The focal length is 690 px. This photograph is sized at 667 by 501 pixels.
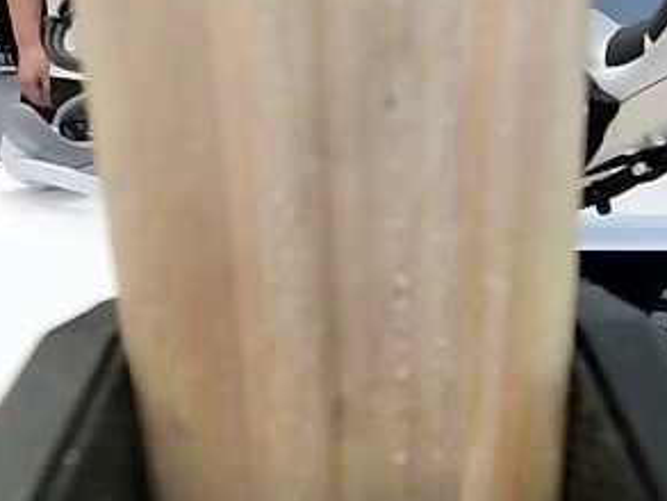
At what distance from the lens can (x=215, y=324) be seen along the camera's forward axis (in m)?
0.064

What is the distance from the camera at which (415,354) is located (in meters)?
0.063

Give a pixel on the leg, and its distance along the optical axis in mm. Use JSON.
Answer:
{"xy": [344, 228], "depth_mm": 61}

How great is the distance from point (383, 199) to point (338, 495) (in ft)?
0.097

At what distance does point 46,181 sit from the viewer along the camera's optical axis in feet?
2.766

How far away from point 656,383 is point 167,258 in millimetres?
46

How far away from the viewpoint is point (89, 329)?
73mm

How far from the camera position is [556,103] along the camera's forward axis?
62 mm

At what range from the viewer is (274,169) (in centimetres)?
6.0

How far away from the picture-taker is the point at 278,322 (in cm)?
6.3

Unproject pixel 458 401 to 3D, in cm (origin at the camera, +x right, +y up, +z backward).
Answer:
(1.2, -1.4, -6.5)

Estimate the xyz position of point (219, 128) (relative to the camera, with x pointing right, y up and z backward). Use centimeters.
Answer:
(-1.0, 1.1, -6.1)

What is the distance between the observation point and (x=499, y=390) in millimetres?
65

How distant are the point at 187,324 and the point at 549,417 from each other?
36 mm
